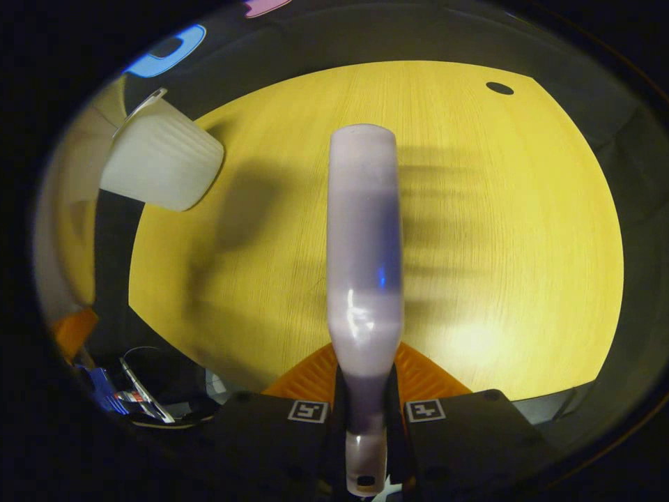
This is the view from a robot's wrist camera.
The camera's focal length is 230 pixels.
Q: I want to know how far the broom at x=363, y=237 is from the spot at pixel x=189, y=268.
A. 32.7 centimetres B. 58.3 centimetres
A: A
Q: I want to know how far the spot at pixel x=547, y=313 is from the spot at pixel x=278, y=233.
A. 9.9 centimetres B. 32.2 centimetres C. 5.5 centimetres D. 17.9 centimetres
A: B
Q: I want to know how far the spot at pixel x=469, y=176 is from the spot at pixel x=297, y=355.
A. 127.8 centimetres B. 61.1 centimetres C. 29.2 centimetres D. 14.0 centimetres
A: C
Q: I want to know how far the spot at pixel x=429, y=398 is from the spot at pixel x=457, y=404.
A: 1.6 centimetres
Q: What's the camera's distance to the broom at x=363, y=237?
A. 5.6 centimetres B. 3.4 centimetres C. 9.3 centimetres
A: C
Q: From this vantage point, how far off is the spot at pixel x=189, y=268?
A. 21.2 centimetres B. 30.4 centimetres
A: B
